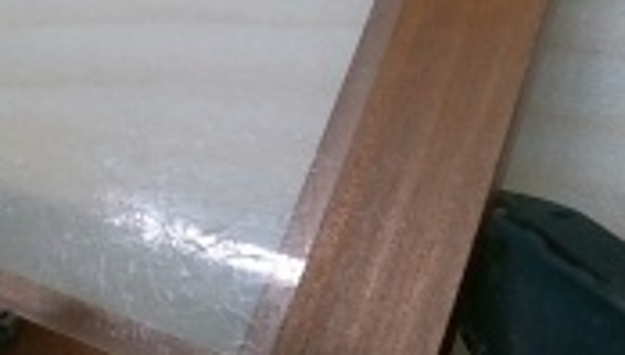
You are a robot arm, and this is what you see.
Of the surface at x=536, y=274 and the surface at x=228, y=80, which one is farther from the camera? The surface at x=228, y=80
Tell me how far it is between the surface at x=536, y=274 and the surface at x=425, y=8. About 41 mm
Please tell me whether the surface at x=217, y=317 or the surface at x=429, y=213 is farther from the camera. The surface at x=217, y=317
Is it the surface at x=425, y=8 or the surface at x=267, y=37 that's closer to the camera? The surface at x=425, y=8
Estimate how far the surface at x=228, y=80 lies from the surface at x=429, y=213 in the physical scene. About 76 mm
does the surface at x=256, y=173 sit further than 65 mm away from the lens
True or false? True
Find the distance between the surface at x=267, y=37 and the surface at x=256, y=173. About 28 mm
